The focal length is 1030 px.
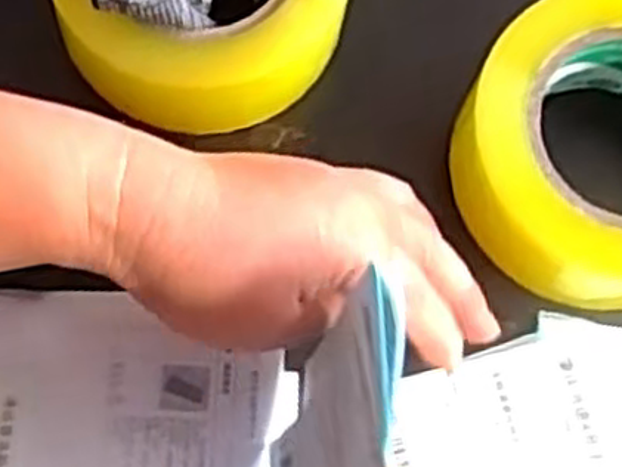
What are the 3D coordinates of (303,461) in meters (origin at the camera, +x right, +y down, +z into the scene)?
(-0.003, 0.087, 0.385)

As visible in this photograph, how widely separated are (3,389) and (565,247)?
0.233 m

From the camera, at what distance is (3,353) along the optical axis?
0.413 meters

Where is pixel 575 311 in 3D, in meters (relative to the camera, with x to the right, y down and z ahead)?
(0.111, 0.034, 0.444)

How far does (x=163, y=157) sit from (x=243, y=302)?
5.6cm

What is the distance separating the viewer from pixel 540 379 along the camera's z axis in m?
0.431

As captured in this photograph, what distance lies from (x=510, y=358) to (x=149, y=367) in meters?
0.150

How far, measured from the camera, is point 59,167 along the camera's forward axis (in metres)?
0.332

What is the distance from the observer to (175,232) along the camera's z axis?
1.104 feet

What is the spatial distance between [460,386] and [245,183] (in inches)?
5.33

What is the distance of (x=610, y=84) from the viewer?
475 millimetres

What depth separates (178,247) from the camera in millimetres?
337

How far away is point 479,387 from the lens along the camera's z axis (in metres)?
0.429

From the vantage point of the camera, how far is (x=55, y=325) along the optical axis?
0.419 metres

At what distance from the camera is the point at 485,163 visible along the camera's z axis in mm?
421

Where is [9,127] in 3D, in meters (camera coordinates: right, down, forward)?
(-0.099, -0.034, 0.333)
